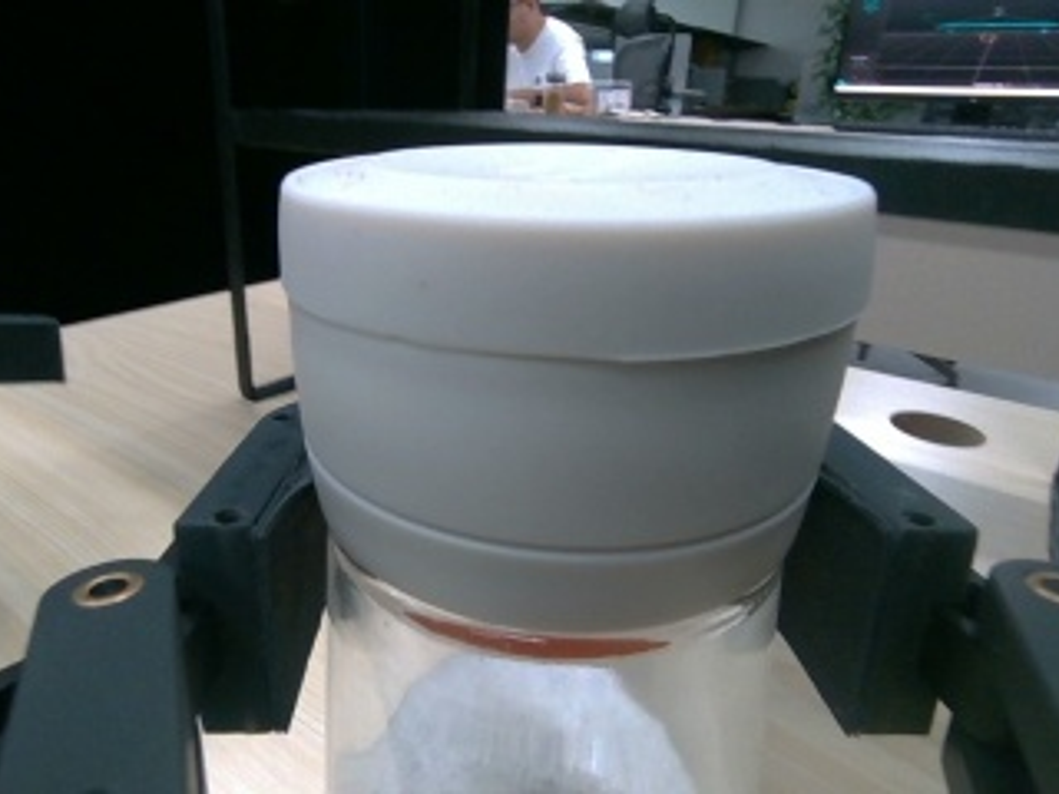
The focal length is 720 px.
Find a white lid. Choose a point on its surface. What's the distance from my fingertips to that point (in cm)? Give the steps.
Where the fingertips would meet: at (531, 439), depth ≈ 11.2 cm
White lid: at (716, 239), depth ≈ 5.1 cm
Ahead = object depth - fingertip depth = 5.1 - 11.2 = -6.1 cm
Right of the fingertips ≈ 0.8 cm
Down from the fingertips ≈ -1.8 cm
Distance = √(ahead² + right² + down²) = √((-6.1)² + 0.8² + (-1.8)²) = 6.4 cm
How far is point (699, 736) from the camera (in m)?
0.07
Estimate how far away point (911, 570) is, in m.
0.07
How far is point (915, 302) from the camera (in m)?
1.51
